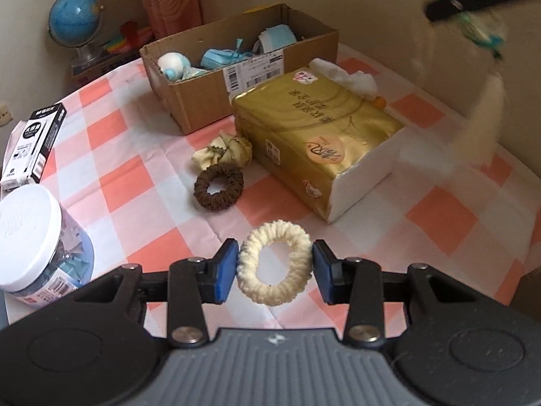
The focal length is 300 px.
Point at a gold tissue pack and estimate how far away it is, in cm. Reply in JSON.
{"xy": [316, 135], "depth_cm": 23.3}
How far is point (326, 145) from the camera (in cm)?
22.5
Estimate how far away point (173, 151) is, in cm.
31.5
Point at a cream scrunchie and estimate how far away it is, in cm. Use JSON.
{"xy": [269, 234], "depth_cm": 15.1}
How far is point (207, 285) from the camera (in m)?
0.098
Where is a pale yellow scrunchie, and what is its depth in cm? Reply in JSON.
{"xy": [226, 148], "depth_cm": 28.5}
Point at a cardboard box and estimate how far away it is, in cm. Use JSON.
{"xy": [197, 102], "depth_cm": 30.3}
